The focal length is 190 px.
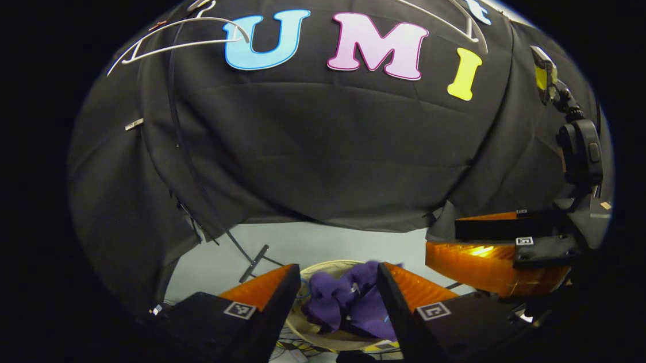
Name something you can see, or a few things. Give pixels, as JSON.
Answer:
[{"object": "white hangers", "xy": [185, 37]}, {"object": "purple garment", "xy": [349, 306]}, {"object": "round laundry hamper", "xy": [317, 338]}]

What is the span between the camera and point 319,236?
3.209ft

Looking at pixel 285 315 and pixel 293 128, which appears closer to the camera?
pixel 285 315

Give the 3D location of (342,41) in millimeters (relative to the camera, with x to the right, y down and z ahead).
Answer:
(49, -512, 427)

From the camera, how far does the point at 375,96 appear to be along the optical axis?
0.556m

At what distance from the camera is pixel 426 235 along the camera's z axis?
0.886 m

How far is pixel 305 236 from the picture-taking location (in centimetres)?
99.8

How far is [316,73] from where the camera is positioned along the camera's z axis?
511mm

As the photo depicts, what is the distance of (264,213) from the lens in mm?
1064

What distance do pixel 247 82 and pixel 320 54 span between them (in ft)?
0.897

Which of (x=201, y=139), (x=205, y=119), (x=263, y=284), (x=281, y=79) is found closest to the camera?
(x=263, y=284)

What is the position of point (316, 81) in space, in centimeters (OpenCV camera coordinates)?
(-2.8, -37.7, 53.2)

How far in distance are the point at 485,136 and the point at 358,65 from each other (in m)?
0.708

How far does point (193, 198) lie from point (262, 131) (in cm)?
65.6

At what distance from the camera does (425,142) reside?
660mm

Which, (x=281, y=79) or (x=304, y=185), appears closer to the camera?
(x=281, y=79)

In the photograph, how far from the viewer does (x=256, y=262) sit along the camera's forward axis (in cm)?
93.2

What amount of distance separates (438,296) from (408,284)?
0.028 m
